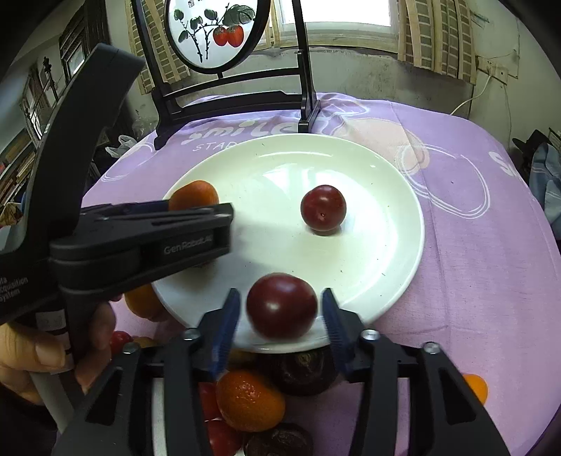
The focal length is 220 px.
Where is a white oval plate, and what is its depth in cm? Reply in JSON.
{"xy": [369, 263], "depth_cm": 16.2}
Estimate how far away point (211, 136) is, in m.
0.366
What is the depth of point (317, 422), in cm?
10.2
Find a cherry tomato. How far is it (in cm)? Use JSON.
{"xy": [322, 206], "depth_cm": 16.7}
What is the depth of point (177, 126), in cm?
45.1
